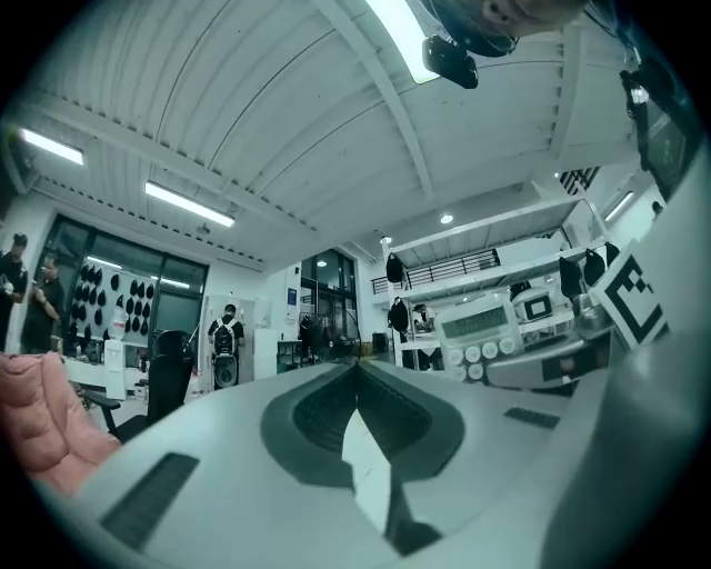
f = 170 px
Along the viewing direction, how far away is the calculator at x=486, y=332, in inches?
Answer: 5.9 in
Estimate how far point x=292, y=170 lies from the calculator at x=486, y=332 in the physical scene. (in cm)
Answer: 217.1 cm
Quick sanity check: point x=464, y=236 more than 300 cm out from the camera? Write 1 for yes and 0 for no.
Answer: 0
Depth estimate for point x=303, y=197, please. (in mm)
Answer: 2044 mm
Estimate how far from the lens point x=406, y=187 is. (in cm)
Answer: 199.5 cm
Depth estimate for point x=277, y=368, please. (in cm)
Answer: 305.7 cm
